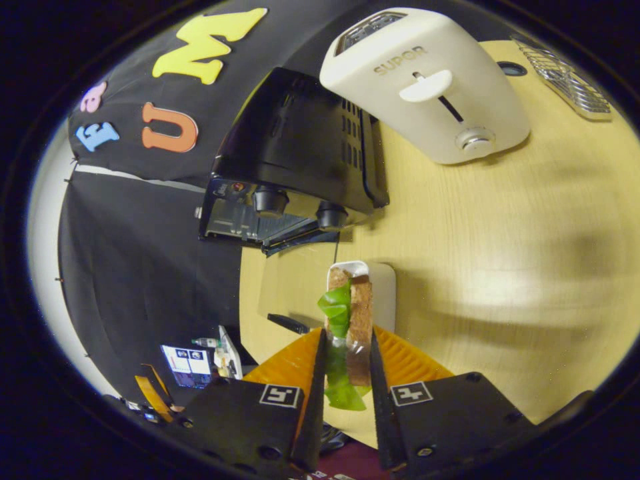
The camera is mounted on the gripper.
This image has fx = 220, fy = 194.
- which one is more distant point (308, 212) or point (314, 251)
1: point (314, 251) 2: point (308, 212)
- 1: point (314, 251)
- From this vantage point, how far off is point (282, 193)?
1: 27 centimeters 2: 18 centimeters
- 2: 18 centimeters
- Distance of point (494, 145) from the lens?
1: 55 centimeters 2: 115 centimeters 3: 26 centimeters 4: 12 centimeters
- 4: 12 centimeters
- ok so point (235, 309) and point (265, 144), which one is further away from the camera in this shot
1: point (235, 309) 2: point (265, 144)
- 1: point (235, 309)
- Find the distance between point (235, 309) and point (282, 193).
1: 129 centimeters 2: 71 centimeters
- 1: 129 centimeters
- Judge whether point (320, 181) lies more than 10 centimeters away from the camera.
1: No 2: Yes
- 2: Yes
